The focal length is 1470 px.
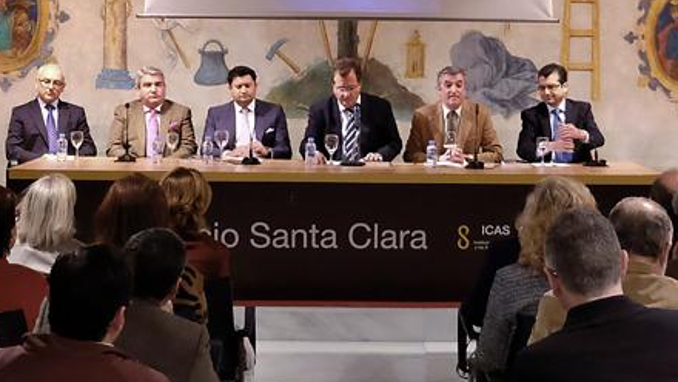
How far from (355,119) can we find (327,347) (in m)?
1.78

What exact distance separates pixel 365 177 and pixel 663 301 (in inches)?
139

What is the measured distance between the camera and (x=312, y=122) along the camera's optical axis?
8.72 m

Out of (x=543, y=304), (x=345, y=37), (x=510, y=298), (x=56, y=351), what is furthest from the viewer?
(x=345, y=37)

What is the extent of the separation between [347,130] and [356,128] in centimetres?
6

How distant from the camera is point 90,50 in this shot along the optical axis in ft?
35.2

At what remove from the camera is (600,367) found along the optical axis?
3.04 metres

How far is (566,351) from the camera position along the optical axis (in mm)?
3052

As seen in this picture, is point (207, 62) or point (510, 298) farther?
point (207, 62)

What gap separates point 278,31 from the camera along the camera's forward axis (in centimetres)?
1077

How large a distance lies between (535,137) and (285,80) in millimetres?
2471

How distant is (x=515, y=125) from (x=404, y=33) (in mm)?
1063

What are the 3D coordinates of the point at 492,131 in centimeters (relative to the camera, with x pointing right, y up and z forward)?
(93, 36, 893)

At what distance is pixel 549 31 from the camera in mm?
10837

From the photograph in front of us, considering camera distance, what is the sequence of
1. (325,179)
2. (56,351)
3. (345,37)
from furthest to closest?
(345,37) > (325,179) > (56,351)

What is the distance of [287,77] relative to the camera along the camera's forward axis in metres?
10.8

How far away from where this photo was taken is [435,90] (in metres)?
10.8

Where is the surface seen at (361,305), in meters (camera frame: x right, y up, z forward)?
(0.11, -0.58, 7.40)

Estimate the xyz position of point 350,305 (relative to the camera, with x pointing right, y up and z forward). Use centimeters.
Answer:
(6, -58, 740)

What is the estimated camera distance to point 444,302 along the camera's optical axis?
7452 millimetres

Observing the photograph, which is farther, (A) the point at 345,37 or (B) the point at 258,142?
(A) the point at 345,37

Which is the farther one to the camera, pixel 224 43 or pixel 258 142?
pixel 224 43

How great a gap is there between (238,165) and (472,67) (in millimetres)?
3559
